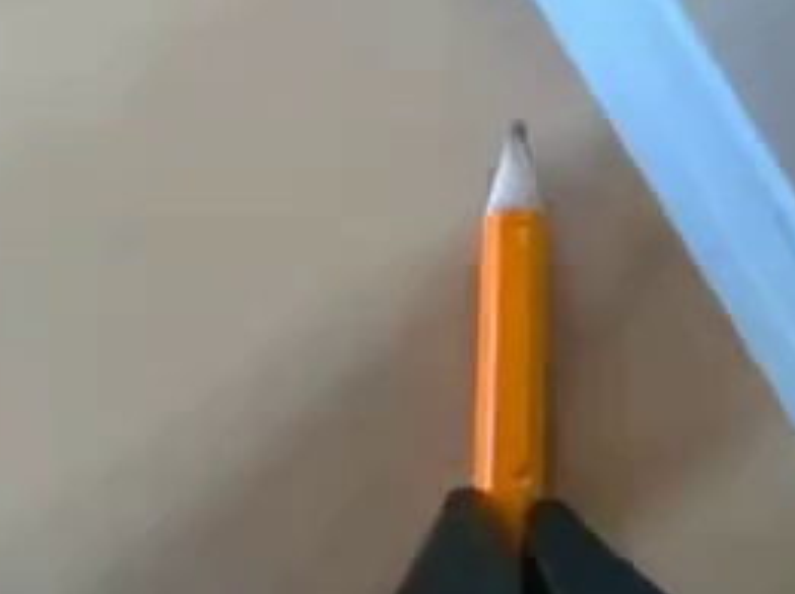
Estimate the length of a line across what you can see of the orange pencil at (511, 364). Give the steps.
Actual span: about 4.1 cm
Edge pixels: (511, 126), (511, 531)
Apparent span = 531 - 126 = 405 px
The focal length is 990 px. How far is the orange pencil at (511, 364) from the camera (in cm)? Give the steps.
Depth = focal length * actual span / apparent span = 990 * 4.1 / 405 = 10.0 cm
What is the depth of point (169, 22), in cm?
10.8
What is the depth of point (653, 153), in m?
0.099
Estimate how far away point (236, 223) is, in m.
0.104
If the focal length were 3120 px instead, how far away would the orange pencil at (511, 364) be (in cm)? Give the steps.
Depth = focal length * actual span / apparent span = 3120 * 4.1 / 405 = 31.6 cm
